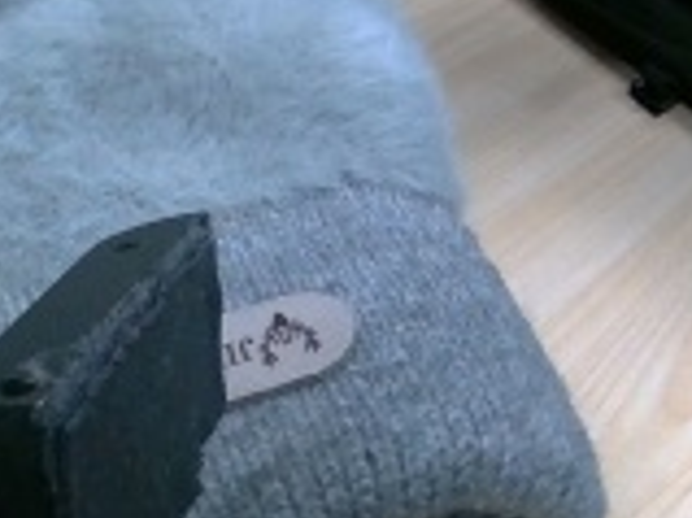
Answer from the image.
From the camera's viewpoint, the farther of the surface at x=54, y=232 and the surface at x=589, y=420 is the surface at x=589, y=420.
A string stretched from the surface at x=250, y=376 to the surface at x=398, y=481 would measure 2.7cm.
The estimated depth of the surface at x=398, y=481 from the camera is 13.9cm.
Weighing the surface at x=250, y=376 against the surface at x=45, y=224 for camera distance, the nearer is the surface at x=250, y=376.
